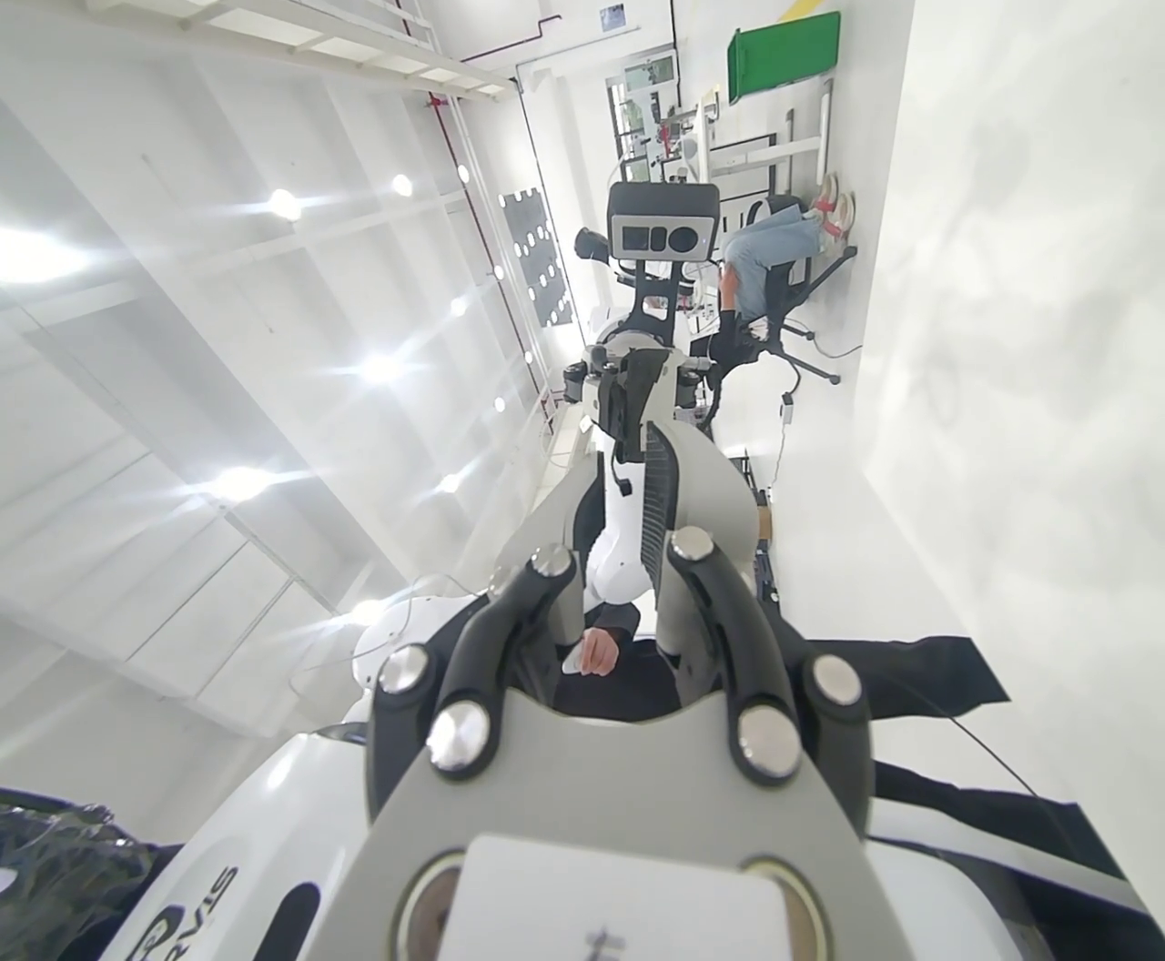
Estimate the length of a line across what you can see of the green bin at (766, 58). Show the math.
Real span ~ 49.0 cm
Edge pixels: (727, 68), (838, 47)
Span in pixels = sqrt((838 - 727)**2 + (68 - 47)**2) = 113 px
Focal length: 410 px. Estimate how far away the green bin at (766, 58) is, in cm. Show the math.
Depth = focal length * real span / span in pixels = 410 * 49.0 / 113 = 177.8 cm
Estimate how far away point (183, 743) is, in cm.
328.7
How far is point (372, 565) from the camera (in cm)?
445.3
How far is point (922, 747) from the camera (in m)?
1.640
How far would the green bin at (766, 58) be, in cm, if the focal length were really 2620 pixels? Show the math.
Depth = focal length * real span / span in pixels = 2620 * 49.0 / 113 = 1136.1 cm
